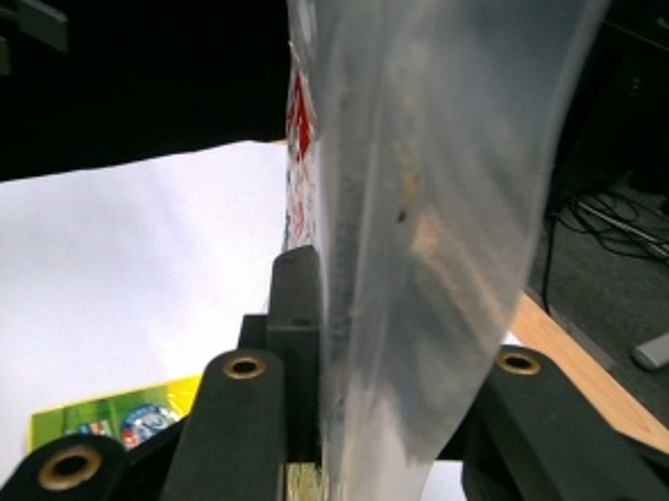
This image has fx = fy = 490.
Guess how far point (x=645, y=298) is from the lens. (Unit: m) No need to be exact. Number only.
1.61
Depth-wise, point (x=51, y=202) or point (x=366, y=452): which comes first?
point (x=366, y=452)
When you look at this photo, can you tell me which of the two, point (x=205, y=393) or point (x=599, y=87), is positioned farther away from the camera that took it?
point (x=599, y=87)
